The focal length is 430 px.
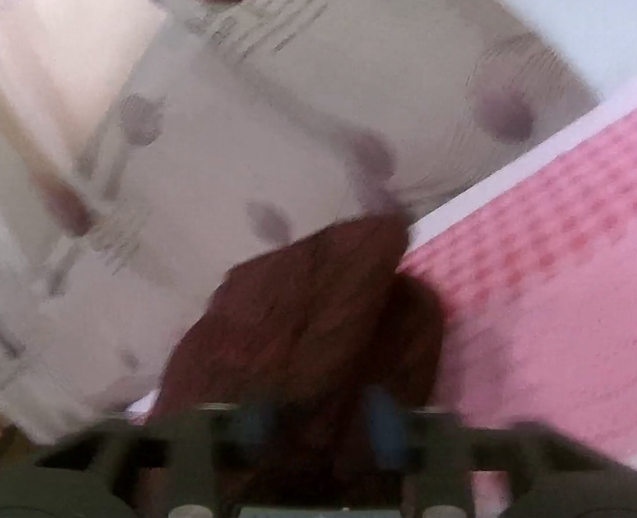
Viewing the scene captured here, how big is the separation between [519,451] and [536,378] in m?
0.144

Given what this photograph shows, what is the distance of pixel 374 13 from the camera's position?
39.2cm

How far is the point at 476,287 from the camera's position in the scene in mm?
301

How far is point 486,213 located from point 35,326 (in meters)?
0.926

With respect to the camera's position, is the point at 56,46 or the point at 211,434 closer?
the point at 211,434

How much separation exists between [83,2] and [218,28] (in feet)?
0.866

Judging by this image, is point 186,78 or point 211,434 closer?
point 211,434

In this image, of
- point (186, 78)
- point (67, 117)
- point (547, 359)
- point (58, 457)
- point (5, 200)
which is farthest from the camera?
point (5, 200)

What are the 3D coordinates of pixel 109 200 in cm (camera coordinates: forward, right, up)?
(62.0, -32.6, 9.6)

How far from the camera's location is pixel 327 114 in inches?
17.07

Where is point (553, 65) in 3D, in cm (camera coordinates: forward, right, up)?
(37.1, 24.2, 20.4)

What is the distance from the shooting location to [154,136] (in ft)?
1.787

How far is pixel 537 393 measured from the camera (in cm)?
18.5

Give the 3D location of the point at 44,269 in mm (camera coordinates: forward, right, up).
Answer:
(772, -569, -13)

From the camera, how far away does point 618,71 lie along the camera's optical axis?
13.63 inches

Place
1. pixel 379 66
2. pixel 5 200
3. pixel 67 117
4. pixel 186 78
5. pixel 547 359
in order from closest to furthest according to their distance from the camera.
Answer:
pixel 547 359 < pixel 379 66 < pixel 186 78 < pixel 67 117 < pixel 5 200

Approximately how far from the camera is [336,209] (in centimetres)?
53.3

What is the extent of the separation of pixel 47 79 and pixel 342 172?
0.488 metres

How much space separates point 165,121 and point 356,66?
0.266 m

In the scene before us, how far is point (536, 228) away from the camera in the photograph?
0.971 ft

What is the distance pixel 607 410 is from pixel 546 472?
0.121 m

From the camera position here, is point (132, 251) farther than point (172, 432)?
Yes

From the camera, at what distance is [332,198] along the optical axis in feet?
1.727
